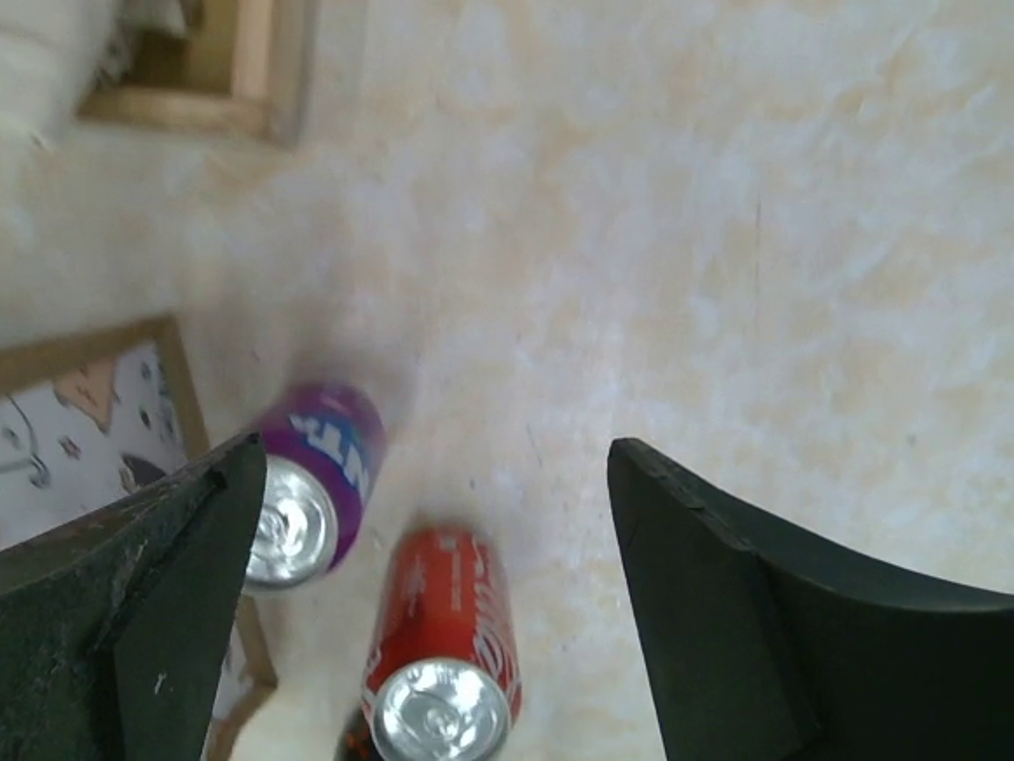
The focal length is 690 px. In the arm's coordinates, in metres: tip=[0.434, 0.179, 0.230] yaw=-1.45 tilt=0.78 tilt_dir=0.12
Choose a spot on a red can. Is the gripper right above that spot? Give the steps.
Red can: at (449, 650)
Spot straight below the gripper: (444, 348)
Gap right in the picture ~ 0.003 m
Gap up in the picture ~ -0.106 m
Picture right, in the arm's axes = (cos(yaw), sin(yaw)) = (cos(-1.45), sin(-1.45)) = (0.121, -0.993)
Picture up, in the arm's axes = (-sin(yaw), cos(yaw)) = (0.993, 0.121)
Move = gap right * picture right + gap up * picture up = 0.003 * (0.121, -0.993) + (-0.106) * (0.993, 0.121) = (-0.105, -0.016) m
Target = tip + move = (0.434, 0.179) + (-0.105, -0.016) = (0.329, 0.163) m
Distance to move = sqrt((-0.105)**2 + (-0.016)**2) = 0.106 m
Lined up (within 0.02 m)? 0.106 >= 0.02, so no
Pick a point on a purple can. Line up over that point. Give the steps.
Purple can: at (316, 482)
Spot straight below the gripper: (444, 348)
Gap right in the picture ~ -0.045 m
Gap up in the picture ~ -0.038 m
Picture right, in the arm's axes = (cos(yaw), sin(yaw)) = (cos(-1.45), sin(-1.45)) = (0.121, -0.993)
Picture up, in the arm's axes = (-sin(yaw), cos(yaw)) = (0.993, 0.121)
Move = gap right * picture right + gap up * picture up = -0.045 * (0.121, -0.993) + (-0.038) * (0.993, 0.121) = (-0.043, 0.040) m
Target = tip + move = (0.434, 0.179) + (-0.043, 0.040) = (0.391, 0.219) m
Distance to move = sqrt((-0.043)**2 + 0.040**2) = 0.059 m
Lined up before moving (within 0.02 m)? 0.059 >= 0.02, so no
